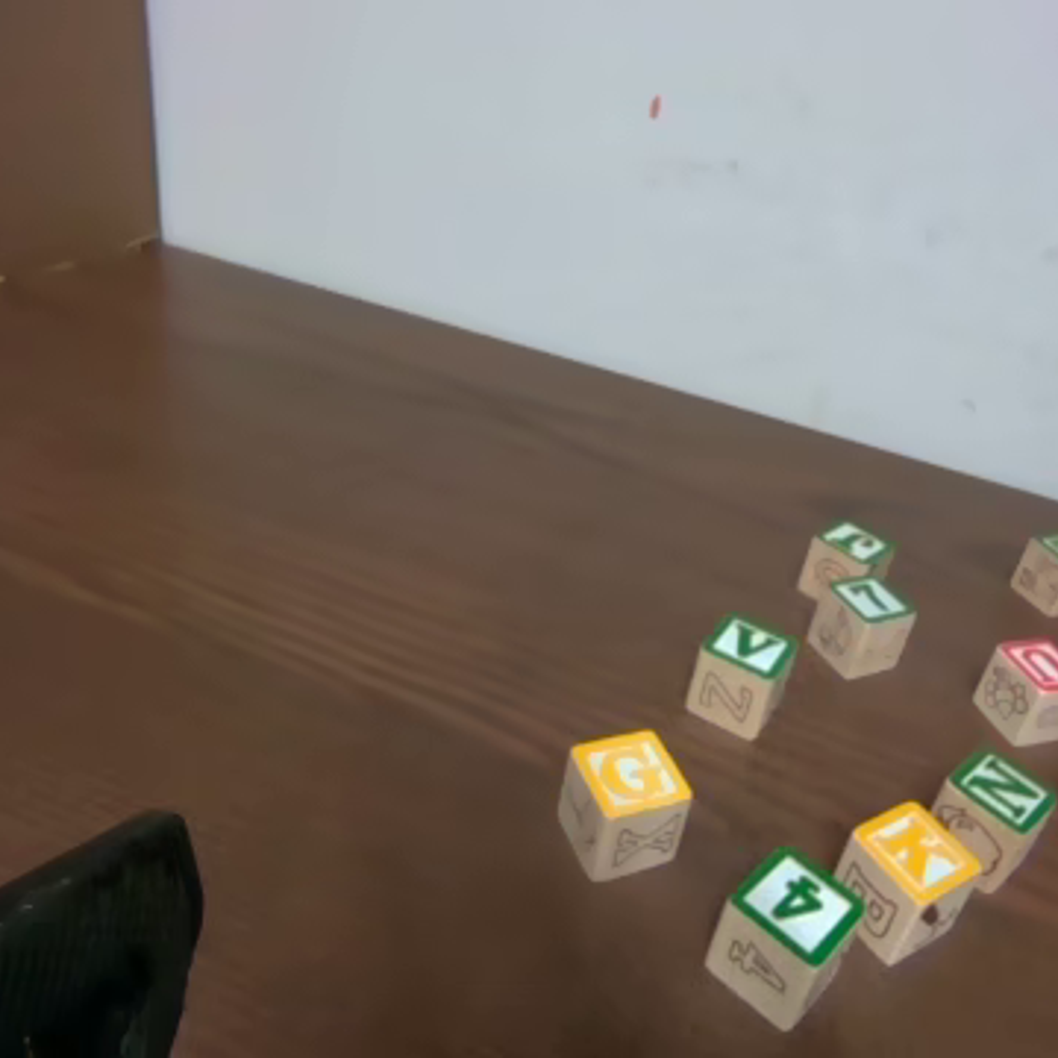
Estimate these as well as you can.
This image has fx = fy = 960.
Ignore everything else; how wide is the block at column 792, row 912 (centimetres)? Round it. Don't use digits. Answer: three centimetres
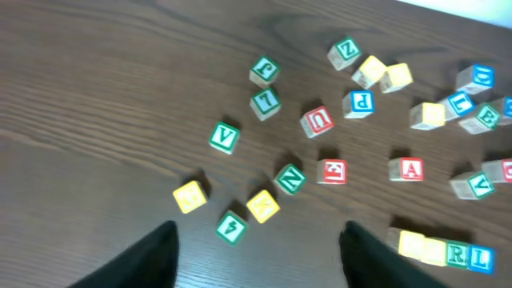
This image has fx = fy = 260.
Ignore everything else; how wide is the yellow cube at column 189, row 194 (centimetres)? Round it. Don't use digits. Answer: three centimetres
